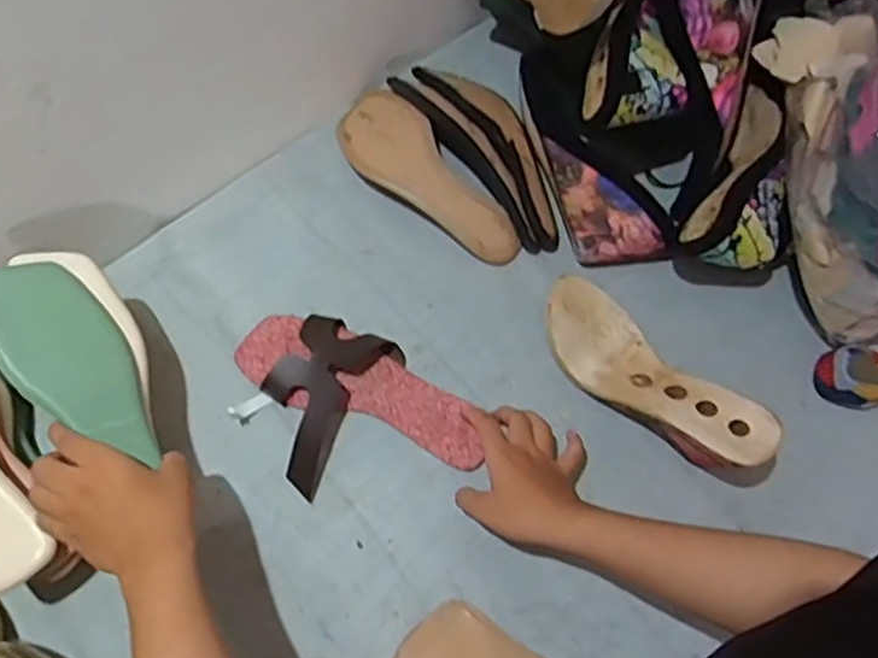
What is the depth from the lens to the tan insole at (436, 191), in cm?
71.6
